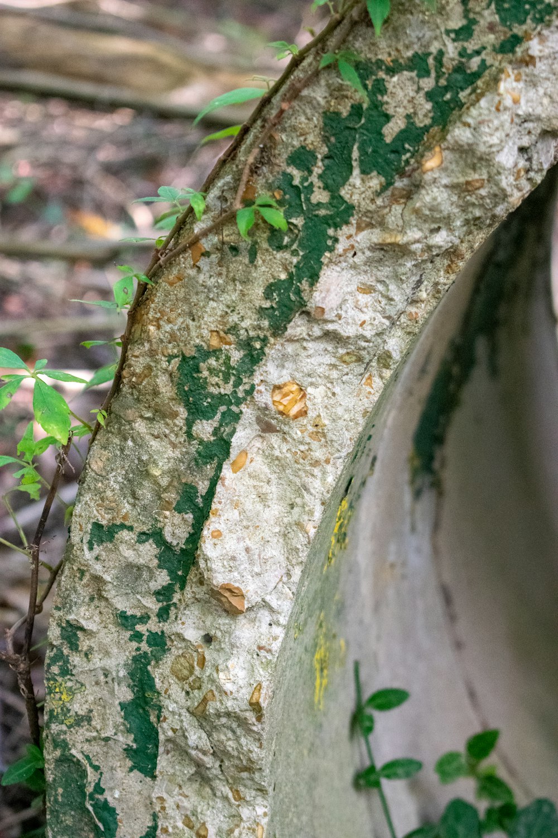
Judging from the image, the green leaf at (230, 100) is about 35 mm long.
